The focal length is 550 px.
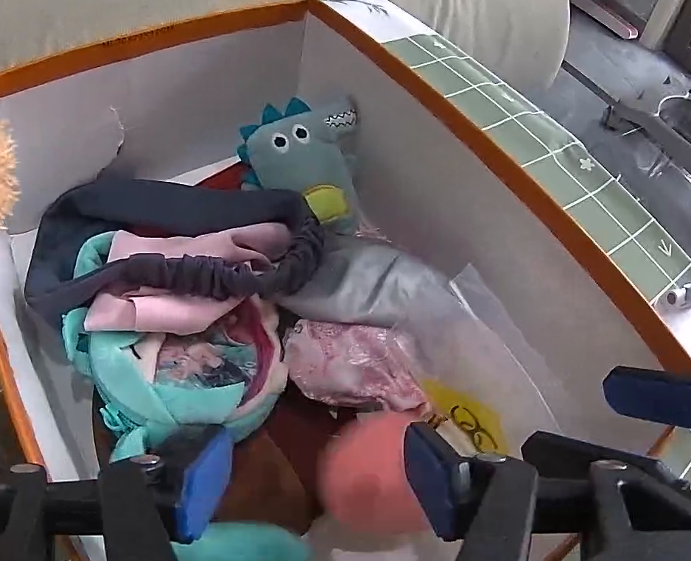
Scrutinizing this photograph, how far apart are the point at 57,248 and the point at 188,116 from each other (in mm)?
107

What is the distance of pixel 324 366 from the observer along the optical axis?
0.790ft

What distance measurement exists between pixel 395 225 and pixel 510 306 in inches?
3.35

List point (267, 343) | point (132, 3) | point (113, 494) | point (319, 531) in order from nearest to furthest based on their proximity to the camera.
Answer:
1. point (113, 494)
2. point (319, 531)
3. point (267, 343)
4. point (132, 3)

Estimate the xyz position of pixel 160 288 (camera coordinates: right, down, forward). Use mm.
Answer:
(-80, 3, 229)

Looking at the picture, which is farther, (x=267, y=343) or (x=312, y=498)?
(x=267, y=343)

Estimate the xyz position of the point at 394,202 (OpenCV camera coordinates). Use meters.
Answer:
(0.027, -0.043, 0.303)

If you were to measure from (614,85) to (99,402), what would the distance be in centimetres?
158.3

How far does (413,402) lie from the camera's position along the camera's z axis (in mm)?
234

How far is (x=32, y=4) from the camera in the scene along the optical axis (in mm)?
463

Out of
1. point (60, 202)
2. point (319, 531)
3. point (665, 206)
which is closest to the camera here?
point (319, 531)

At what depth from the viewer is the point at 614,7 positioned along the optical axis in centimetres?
172.3

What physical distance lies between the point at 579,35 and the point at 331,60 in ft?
5.41

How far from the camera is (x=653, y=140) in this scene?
1200 millimetres

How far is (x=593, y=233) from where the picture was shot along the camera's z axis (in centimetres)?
38.2

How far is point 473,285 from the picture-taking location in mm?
272

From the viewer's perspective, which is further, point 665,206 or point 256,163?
point 665,206

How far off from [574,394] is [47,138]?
292 millimetres

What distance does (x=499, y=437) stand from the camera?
0.737 ft

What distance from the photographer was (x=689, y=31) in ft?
5.12

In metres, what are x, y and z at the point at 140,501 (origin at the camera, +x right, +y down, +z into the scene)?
(-0.034, 0.037, 0.082)

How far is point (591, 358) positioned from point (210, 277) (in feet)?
0.55
